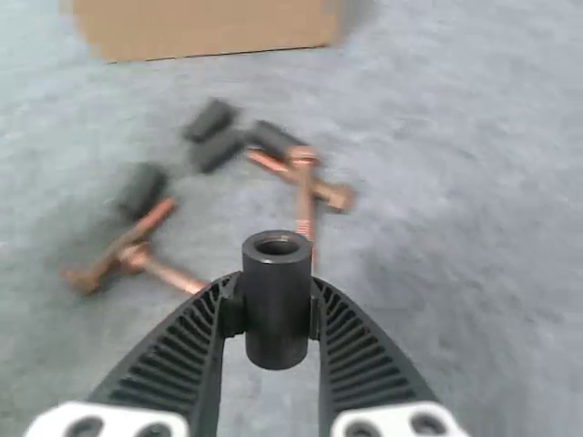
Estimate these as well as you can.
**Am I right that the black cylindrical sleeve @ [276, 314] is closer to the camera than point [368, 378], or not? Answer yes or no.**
no

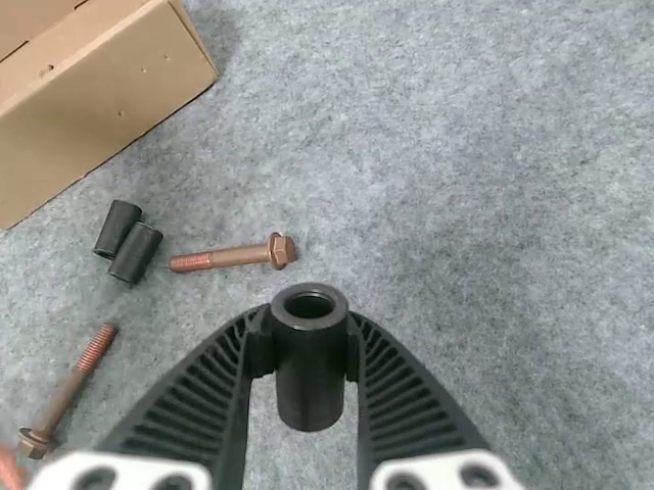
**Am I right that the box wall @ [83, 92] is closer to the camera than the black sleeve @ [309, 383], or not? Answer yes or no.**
no

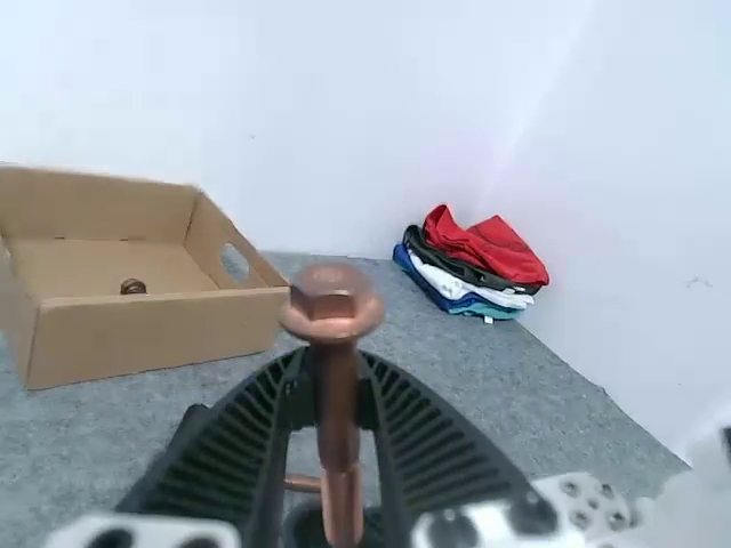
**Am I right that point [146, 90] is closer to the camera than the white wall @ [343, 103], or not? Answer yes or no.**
yes

